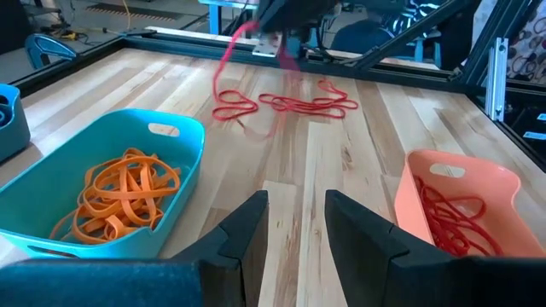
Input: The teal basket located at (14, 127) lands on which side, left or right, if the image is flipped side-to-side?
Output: right
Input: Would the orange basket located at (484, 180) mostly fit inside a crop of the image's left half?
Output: no
